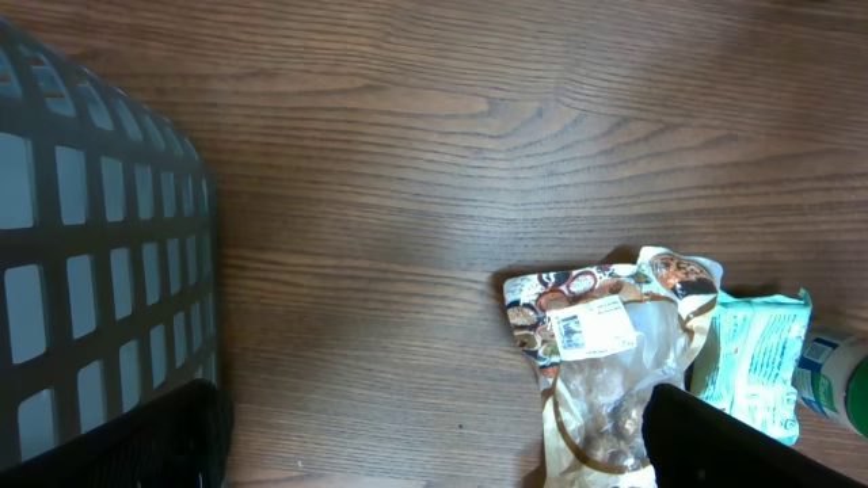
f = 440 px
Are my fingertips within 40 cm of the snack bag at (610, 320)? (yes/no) yes
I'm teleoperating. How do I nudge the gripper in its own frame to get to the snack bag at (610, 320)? 11.5 cm right, then 9.8 cm down, then 16.6 cm forward
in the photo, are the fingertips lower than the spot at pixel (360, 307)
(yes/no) yes
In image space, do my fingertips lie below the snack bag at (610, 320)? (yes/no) yes
